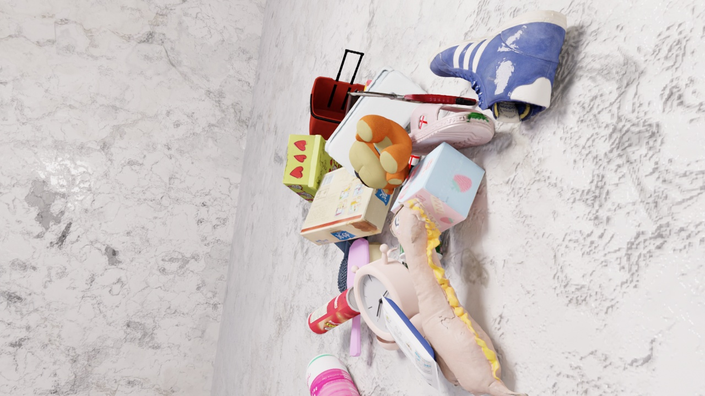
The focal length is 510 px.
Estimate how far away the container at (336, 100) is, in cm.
114.3
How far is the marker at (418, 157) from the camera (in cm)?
91.0
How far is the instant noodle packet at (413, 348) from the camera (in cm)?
71.7
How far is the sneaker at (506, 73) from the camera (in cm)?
68.4
